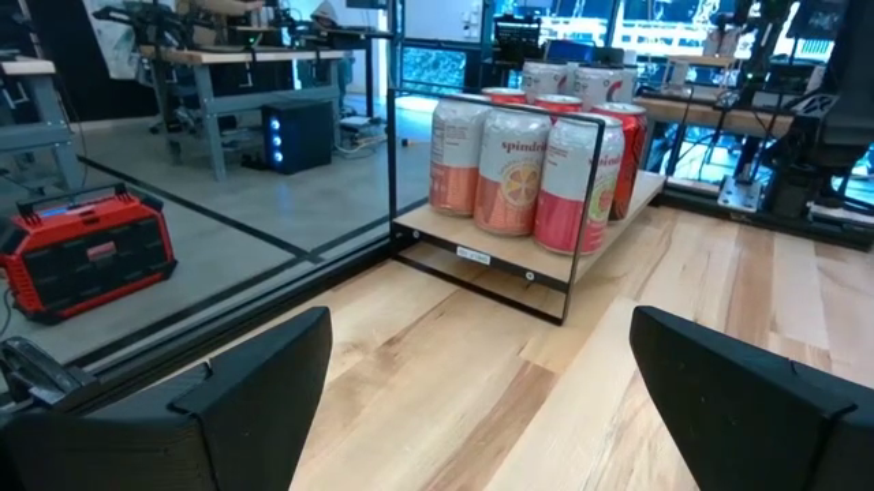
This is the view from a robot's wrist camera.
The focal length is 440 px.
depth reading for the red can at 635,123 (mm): 420
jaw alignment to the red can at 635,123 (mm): right: 174; up: 24
